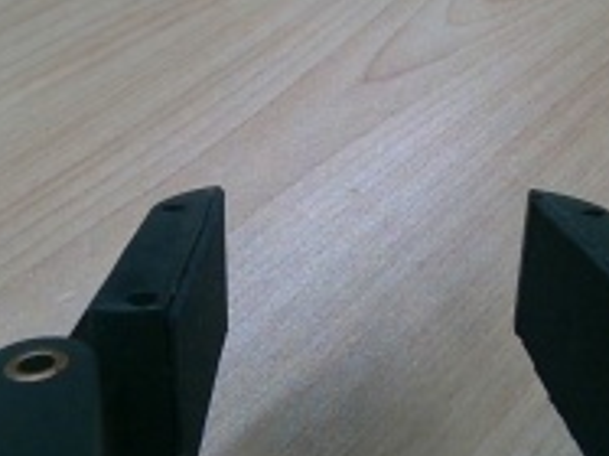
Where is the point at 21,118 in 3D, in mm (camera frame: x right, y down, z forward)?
(-65, -25, 161)

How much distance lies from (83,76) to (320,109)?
0.058 meters

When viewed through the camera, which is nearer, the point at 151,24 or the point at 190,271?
the point at 190,271

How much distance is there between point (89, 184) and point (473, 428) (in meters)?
0.092

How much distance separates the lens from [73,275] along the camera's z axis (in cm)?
13.9

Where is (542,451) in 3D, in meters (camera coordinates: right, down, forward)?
(0.041, 0.038, 0.122)

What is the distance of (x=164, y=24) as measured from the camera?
18.0 cm

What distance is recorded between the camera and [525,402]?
0.416 ft

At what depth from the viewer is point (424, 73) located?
17.2cm

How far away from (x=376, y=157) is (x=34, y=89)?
0.270ft

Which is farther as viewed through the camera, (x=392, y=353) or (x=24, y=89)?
(x=24, y=89)

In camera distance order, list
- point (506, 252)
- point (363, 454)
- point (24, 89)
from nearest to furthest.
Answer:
1. point (363, 454)
2. point (506, 252)
3. point (24, 89)

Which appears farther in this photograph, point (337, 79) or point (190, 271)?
point (337, 79)

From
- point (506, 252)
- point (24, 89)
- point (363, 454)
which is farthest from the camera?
point (24, 89)

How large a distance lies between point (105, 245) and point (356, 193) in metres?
0.053

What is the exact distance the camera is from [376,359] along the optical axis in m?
0.131

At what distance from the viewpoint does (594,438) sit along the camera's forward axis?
0.265 feet

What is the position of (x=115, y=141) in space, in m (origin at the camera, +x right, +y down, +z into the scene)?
(-0.042, -0.019, 0.158)

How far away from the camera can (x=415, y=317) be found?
0.136 meters

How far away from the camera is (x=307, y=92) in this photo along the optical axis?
0.167m

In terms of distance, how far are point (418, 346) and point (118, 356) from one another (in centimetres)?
7.3

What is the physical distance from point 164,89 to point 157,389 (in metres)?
0.108

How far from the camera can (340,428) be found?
0.406 ft
